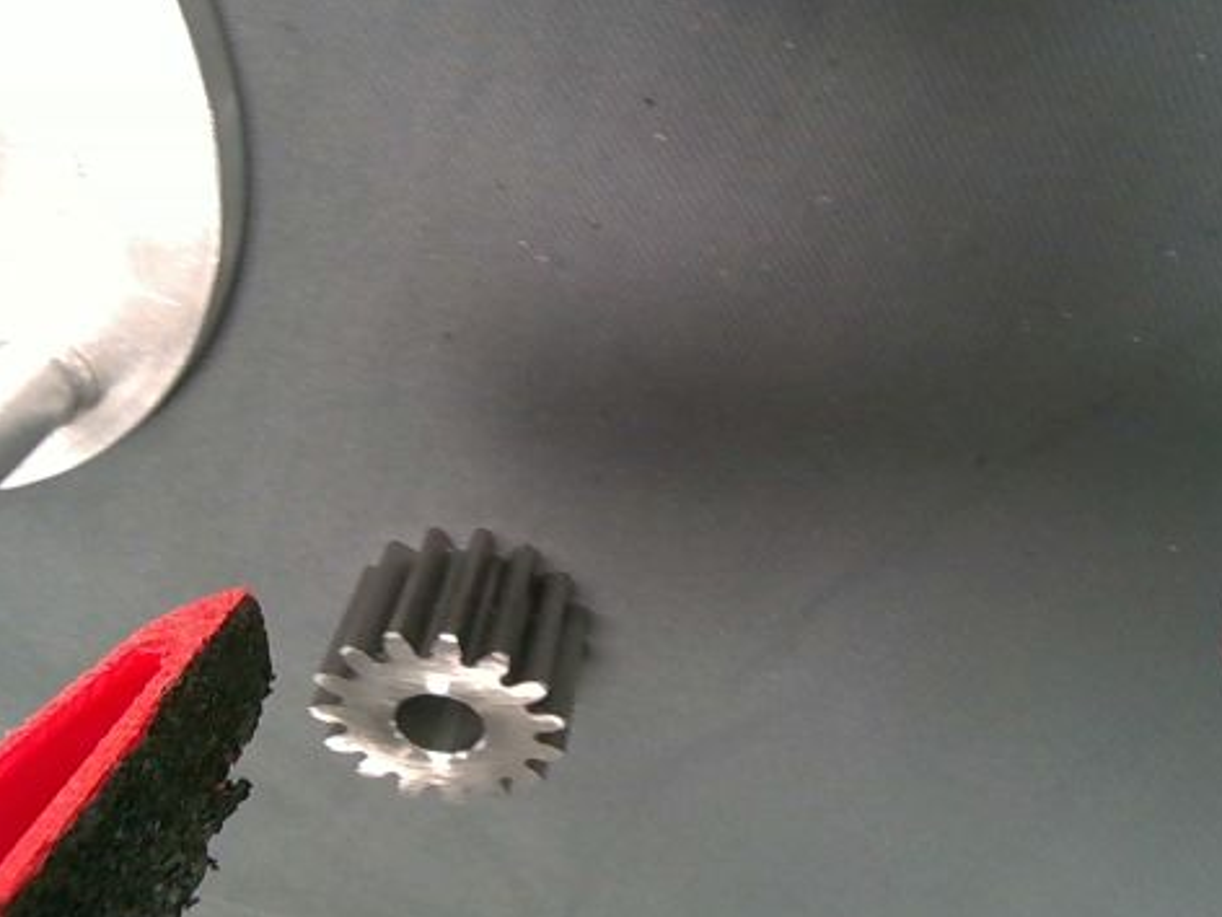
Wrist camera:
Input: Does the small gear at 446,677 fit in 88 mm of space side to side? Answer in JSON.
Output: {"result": true}
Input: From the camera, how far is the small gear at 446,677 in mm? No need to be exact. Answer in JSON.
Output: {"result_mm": 155}
